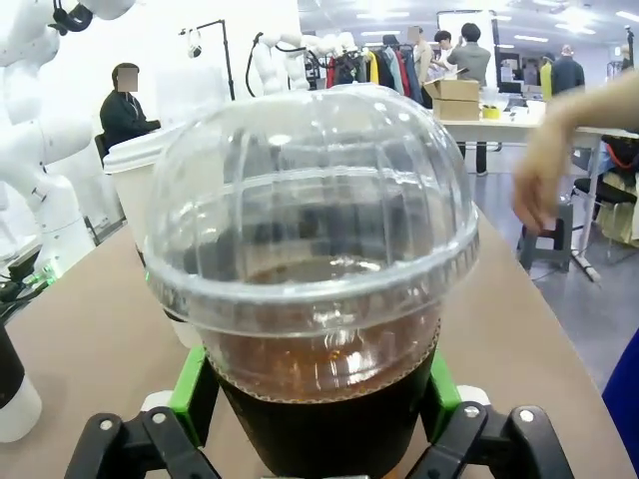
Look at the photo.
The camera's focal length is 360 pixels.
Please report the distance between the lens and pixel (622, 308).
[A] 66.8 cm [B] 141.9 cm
B

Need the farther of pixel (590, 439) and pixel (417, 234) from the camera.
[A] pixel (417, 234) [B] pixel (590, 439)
B

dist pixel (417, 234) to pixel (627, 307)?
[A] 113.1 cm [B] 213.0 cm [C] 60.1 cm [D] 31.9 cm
B

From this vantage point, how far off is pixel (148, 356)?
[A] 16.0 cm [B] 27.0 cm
B

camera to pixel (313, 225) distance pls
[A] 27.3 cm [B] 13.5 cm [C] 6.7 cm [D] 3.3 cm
C

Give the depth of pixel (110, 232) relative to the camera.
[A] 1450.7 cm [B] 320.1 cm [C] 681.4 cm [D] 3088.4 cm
B

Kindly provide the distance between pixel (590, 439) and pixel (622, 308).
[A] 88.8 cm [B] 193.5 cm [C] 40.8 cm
B

